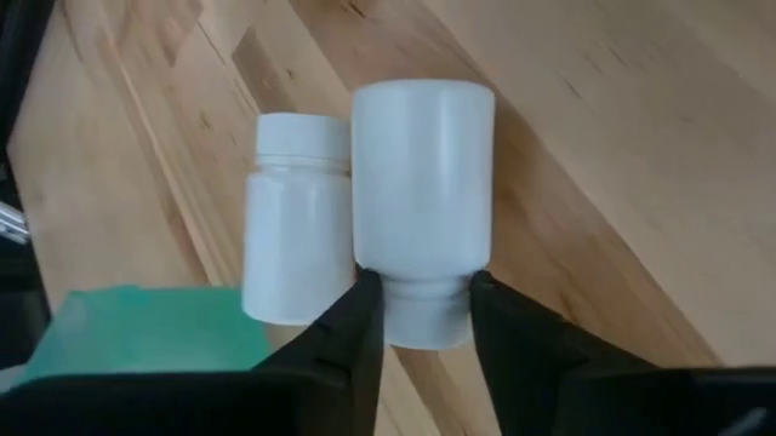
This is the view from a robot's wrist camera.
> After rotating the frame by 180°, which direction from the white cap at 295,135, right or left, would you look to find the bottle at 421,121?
left
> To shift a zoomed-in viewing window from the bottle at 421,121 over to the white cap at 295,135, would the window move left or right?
left
